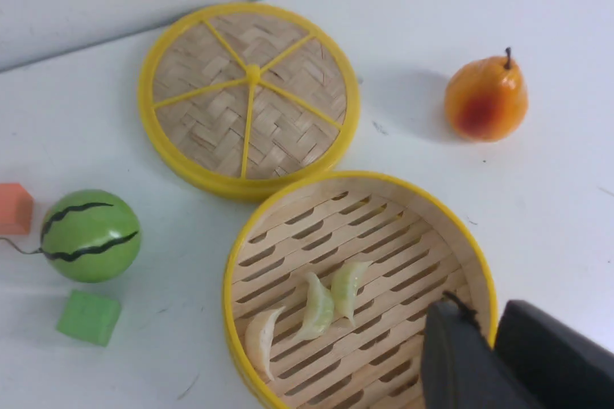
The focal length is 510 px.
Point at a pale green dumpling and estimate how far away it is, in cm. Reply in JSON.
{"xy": [347, 277], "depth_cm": 43.5}
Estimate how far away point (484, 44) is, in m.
0.587
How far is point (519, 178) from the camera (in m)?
0.532
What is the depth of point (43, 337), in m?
0.434
